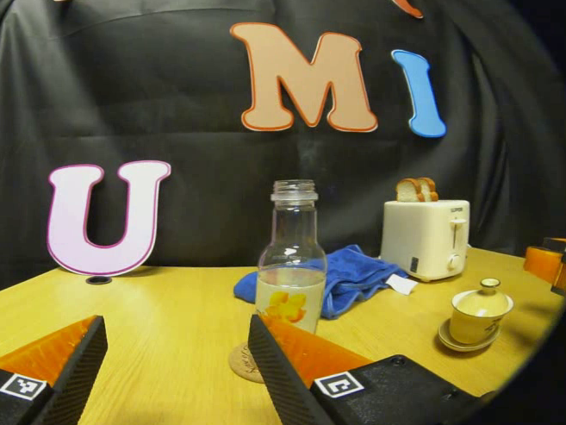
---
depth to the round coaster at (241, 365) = 24.0 cm
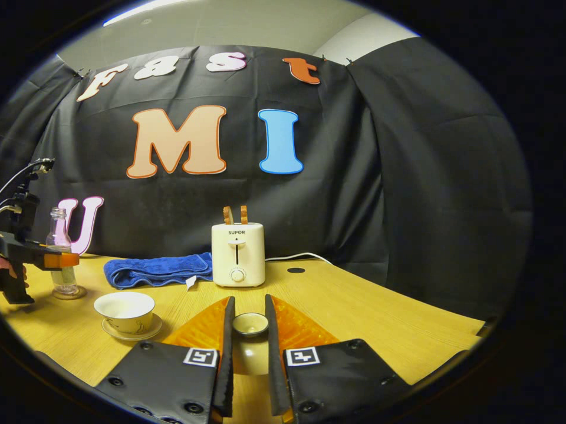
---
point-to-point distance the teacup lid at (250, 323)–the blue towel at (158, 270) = 46.6 cm
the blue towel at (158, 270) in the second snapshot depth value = 42.6 cm
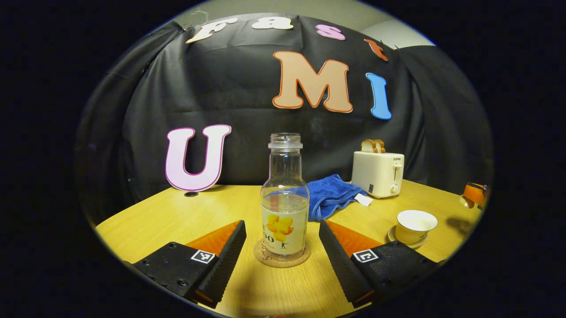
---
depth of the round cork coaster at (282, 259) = 15.8 cm
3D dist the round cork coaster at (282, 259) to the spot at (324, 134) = 56.6 cm
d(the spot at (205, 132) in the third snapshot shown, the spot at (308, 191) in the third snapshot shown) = 56.9 cm
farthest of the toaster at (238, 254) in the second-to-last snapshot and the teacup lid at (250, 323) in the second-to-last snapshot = the toaster
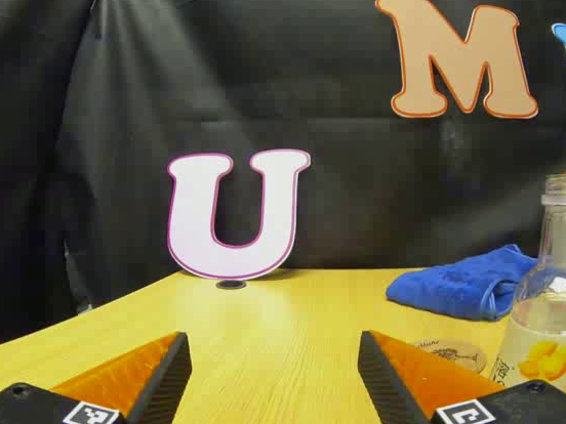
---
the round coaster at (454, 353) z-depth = 28.0 cm
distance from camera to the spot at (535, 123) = 57.4 cm
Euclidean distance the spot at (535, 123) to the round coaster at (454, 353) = 64.3 cm
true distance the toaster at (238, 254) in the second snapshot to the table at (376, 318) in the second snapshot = 34.4 cm
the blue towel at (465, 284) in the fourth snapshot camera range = 40.4 cm
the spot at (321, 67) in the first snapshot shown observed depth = 62.6 cm
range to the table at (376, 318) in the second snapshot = 26.0 cm
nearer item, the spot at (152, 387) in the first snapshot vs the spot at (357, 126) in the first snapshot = the spot at (152, 387) in the first snapshot
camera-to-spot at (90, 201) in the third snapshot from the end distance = 49.2 cm
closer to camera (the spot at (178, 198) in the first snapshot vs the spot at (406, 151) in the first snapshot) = the spot at (178, 198) in the first snapshot
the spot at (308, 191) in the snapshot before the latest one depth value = 15.3 cm
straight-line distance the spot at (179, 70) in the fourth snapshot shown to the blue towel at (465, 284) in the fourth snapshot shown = 78.1 cm
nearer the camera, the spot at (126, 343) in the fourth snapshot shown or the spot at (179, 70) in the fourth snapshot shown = the spot at (126, 343) in the fourth snapshot shown
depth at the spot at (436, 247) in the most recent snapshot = 68.5 cm
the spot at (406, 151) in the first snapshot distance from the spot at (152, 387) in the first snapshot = 83.5 cm
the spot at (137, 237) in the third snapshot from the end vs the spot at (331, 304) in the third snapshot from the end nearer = the spot at (331, 304) in the third snapshot from the end
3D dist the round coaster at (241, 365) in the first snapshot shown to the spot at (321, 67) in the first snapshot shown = 71.7 cm
